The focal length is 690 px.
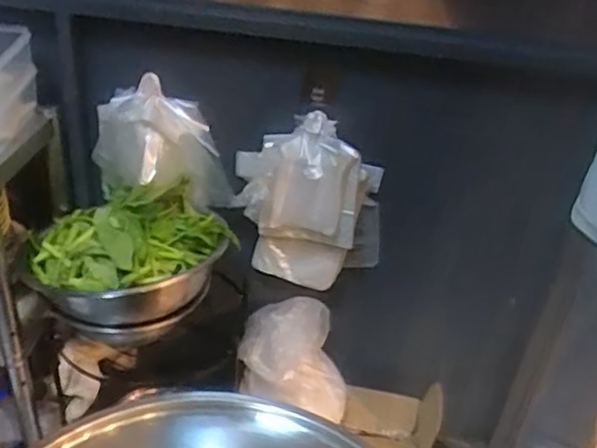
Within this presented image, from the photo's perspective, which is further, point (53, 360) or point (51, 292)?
point (53, 360)

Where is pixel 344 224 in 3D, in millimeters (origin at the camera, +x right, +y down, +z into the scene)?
(86, 0, 1298)

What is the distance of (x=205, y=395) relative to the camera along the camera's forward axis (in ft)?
2.18

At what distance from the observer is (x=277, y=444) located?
2.052 ft

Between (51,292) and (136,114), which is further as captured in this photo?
(136,114)

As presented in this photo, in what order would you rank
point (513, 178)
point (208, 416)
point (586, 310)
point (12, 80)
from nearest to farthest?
point (208, 416) < point (586, 310) < point (12, 80) < point (513, 178)

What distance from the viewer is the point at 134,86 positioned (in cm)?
123.2

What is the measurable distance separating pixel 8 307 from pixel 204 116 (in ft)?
1.55

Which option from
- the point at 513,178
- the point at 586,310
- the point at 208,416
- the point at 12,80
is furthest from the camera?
the point at 513,178

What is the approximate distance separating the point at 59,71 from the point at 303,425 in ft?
2.63

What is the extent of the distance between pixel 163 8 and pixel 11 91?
298 mm

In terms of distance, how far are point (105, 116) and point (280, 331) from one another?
0.52 meters

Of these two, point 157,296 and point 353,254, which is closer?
point 157,296

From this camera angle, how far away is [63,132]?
1.25 metres

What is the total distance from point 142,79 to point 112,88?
58mm

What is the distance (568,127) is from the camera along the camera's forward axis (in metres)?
1.30

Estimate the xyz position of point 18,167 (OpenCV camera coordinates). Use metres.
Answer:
(-0.522, -0.105, 1.272)

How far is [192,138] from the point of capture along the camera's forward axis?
125.0cm

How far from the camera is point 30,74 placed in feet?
3.83

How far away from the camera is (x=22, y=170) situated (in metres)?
1.27

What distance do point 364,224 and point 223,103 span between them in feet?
1.19

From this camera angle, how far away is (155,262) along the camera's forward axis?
113.1 centimetres

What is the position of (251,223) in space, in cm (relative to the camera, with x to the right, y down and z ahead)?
(-9.0, -0.2, 132.2)
